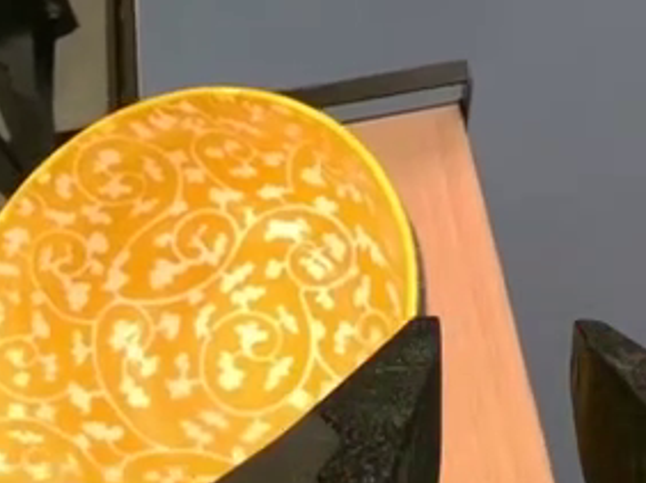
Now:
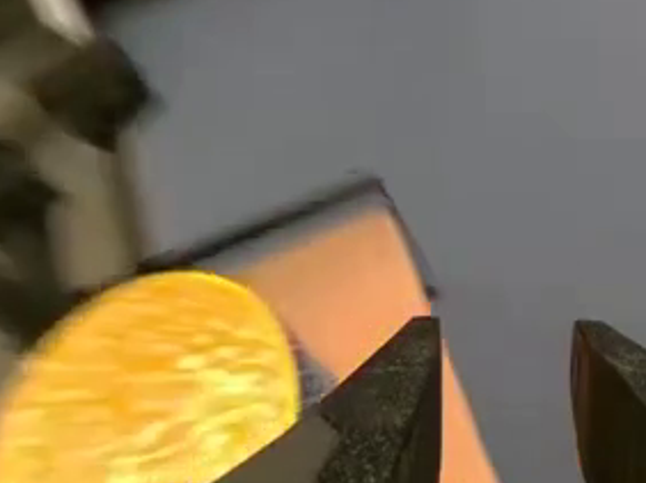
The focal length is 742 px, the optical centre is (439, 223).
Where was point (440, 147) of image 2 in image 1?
[486, 65]
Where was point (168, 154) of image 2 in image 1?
[179, 5]
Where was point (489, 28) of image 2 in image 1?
out of view
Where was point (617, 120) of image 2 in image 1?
out of view
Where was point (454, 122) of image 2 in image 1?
[505, 42]
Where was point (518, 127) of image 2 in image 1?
[573, 62]
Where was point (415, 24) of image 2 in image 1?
out of view
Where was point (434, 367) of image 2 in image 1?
on the gripper
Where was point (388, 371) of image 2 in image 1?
on the gripper
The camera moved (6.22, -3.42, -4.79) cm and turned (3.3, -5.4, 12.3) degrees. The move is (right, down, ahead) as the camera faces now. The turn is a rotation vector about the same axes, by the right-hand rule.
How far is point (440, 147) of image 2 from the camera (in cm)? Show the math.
In image 1: (486, 65)
Lens distortion: small
Without the rotation = (486, 65) rotated by (-3.3, 5.4, -12.3) degrees = (525, 94)
Shift in x = 525 - 440 = 85 px
Pixels from centre = 525 - 439 = 86 px
Depth = (focal length * move right - pixels from centre * move ahead) / shift = (742 * 6.22 - 86 * (-4.79)) / 85 = (4615.24 - (-411.94)) / 85 = 5027.18 / 85 = 59.1 cm
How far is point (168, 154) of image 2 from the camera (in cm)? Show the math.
In image 1: (179, 5)
Lens distortion: small
Without the rotation = (179, 5) rotated by (-3.3, 5.4, -12.3) degrees = (224, 106)
Shift in x = 224 - 168 = 56 px
Pixels from centre = 224 - 439 = -215 px
Depth = (focal length * move right - pixels from centre * move ahead) / shift = (742 * 6.22 - (-215) * (-4.79)) / 56 = (4615.24 - 1029.85) / 56 = 3585.39 / 56 = 64.0 cm
